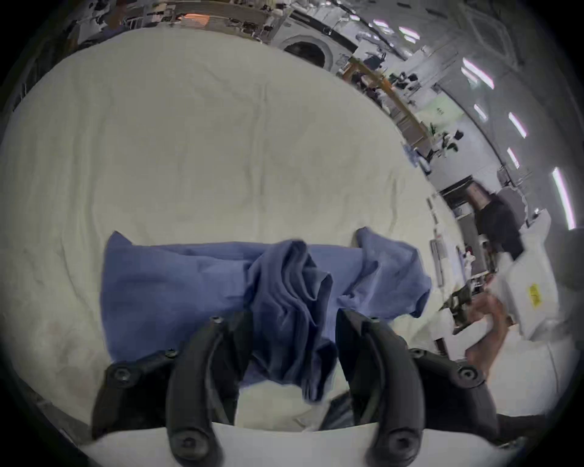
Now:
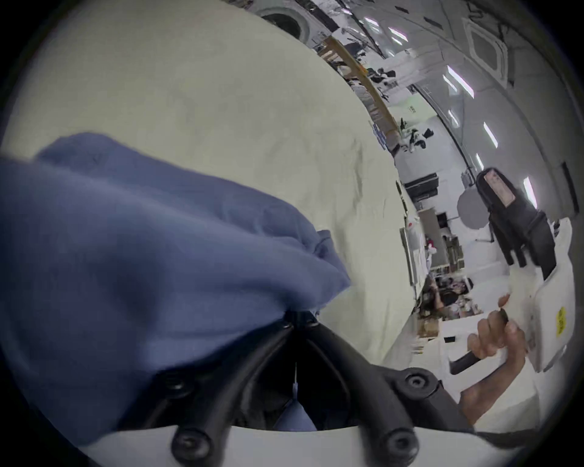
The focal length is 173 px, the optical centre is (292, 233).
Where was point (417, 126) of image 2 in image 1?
[447, 129]
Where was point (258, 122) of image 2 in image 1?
[337, 188]
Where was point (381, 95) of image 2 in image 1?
[407, 101]
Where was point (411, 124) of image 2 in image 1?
[441, 127]
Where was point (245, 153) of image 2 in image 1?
[336, 210]
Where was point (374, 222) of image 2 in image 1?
[406, 238]
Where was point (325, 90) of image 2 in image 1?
[363, 132]
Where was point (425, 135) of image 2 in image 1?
[456, 137]
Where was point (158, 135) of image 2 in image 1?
[301, 206]
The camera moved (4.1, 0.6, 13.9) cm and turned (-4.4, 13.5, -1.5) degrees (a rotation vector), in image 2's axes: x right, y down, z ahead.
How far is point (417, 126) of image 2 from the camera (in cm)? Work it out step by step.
Same point in image 1: (447, 129)
Lens distortion: too large to triangulate
Estimated depth ≈ 330.3 cm
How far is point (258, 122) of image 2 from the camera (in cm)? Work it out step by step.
Same point in image 1: (337, 188)
Lens distortion: too large to triangulate
Estimated depth ≈ 13.4 cm
